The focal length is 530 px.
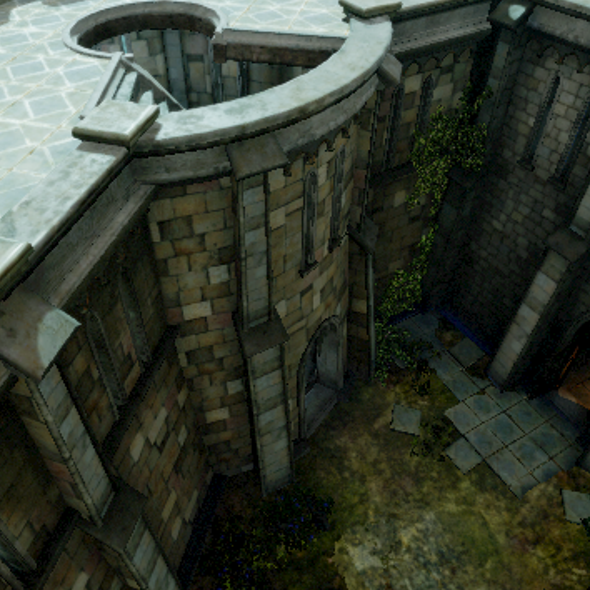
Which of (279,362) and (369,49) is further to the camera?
(279,362)

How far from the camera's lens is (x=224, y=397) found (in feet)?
41.8

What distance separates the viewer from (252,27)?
35.0ft

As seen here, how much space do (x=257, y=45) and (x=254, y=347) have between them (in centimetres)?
624

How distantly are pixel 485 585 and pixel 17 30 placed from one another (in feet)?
53.6

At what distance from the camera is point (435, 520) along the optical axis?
14.6 m

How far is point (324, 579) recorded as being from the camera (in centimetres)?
1344

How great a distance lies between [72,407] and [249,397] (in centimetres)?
610

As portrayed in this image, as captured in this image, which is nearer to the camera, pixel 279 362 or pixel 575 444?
pixel 279 362

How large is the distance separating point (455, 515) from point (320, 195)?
919 cm

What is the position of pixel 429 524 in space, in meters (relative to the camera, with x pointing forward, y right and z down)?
(14.53, 3.24, 5.56)

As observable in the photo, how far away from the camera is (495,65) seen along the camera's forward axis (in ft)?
43.3

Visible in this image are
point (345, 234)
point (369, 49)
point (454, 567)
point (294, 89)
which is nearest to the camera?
point (294, 89)

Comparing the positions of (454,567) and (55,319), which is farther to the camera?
(454,567)

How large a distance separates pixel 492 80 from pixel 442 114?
1.47m

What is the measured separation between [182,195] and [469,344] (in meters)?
12.1

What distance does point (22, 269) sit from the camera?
5.48m

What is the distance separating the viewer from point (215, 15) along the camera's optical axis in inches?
444

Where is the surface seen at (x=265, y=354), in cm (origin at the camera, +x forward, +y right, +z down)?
(1155, -67, 117)

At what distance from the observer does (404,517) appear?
47.9ft

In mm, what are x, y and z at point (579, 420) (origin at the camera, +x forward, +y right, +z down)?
(16165, 7783, 3323)

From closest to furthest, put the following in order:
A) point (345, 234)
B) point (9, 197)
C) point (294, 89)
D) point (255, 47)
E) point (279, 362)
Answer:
point (9, 197) < point (294, 89) < point (255, 47) < point (279, 362) < point (345, 234)

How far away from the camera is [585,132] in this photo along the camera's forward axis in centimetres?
1251
